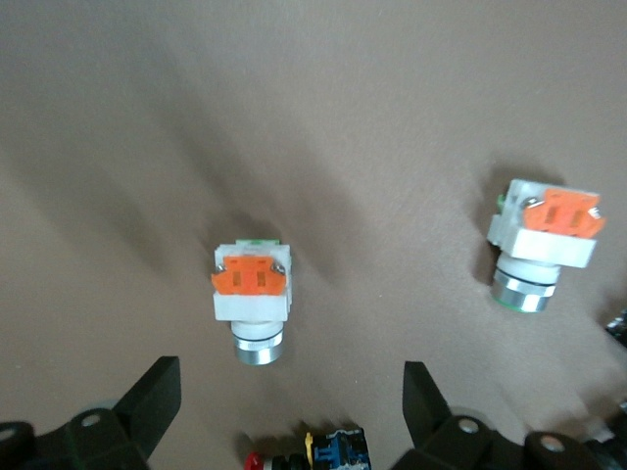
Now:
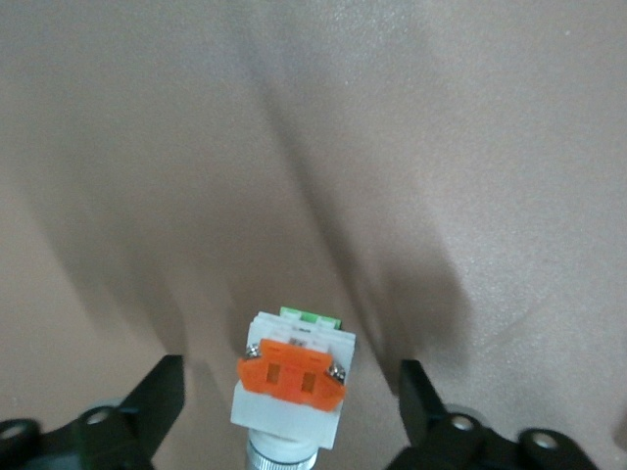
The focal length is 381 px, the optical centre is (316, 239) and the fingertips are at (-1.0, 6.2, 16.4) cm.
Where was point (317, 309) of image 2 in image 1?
[261, 236]
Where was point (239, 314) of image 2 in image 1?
[208, 253]
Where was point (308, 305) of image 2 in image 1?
[254, 234]
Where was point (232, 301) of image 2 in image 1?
[200, 244]
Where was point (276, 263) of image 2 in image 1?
[225, 209]
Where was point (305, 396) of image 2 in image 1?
[261, 289]
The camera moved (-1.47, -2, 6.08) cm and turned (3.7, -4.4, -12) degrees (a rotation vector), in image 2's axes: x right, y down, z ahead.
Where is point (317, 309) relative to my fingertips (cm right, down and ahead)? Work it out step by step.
Same point in image 1: (261, 236)
Lens distortion: small
Corrected for the turn = (261, 236) rotated by (-3.7, 4.4, 12) degrees = (290, 252)
Shift in y = 252 - 309 = -57 px
Pixels from centre = 252 - 239 = 13 px
Depth = (focal length * move down - pixels from centre * move ahead) / shift = (381 * (-2) - 13 * 6.08) / (-57) = (-762 - 79.04) / (-57) = -841.04 / (-57) = 14.8 cm
Right of the camera = (x - centre x) * depth / focal length = (317 - 316) * 14.8 / 381 = 0.0 cm
Down from the camera = (y - centre y) * depth / focal length = (309 - 239) * 14.8 / 381 = 2.7 cm
Offset = (right, down, depth) - fingertips = (0.0, 2.7, 14.8) - (-1.0, 6.2, 16.4) = (1.0, -3.5, -1.6) cm
Between the fingers? no
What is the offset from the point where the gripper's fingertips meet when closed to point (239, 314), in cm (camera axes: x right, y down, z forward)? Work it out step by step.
Same point in image 1: (208, 253)
Lens distortion: small
Corrected for the turn = (208, 253) rotated by (-3.7, 4.4, 12) degrees = (235, 258)
Shift in y = 258 - 314 = -56 px
Pixels from centre = 258 - 239 = 19 px
Depth = (focal length * move down - pixels from centre * move ahead) / shift = (381 * (-2) - 19 * 6.08) / (-56) = (-762 - 115.52) / (-56) = -877.52 / (-56) = 15.7 cm
Right of the camera = (x - centre x) * depth / focal length = (239 - 316) * 15.7 / 381 = -3.2 cm
Down from the camera = (y - centre y) * depth / focal length = (314 - 239) * 15.7 / 381 = 3.1 cm
Offset = (right, down, depth) - fingertips = (-3.2, 3.1, 15.7) - (-1.0, 6.2, 16.4) = (-2.2, -3.1, -0.7) cm
Between the fingers? no
